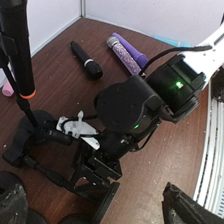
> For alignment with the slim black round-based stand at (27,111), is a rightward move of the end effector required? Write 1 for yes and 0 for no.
0
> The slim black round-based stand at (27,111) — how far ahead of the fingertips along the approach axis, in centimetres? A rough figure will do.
27
